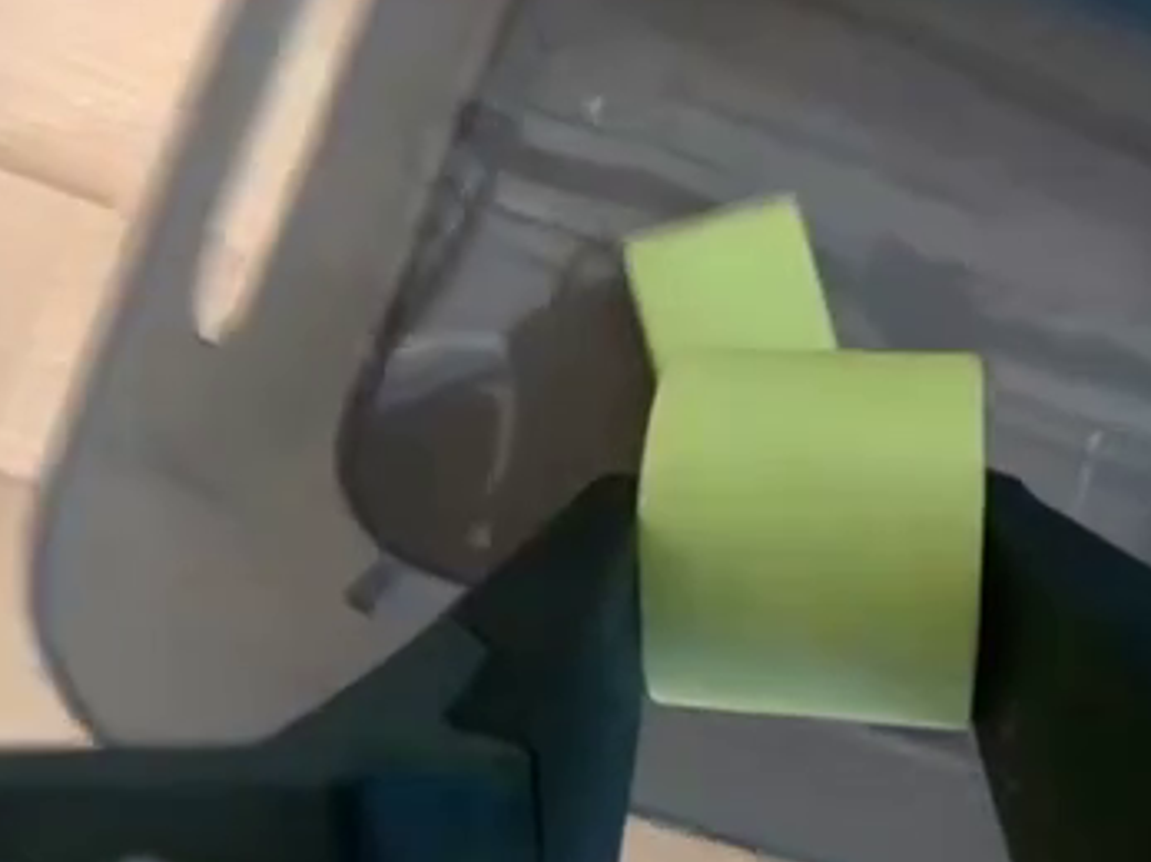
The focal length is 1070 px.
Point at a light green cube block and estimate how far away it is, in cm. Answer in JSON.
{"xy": [811, 535], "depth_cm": 9.6}
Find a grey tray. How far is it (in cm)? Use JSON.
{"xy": [273, 363], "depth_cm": 18.0}
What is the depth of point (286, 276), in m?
0.181
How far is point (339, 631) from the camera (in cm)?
18.0
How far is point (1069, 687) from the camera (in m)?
0.077
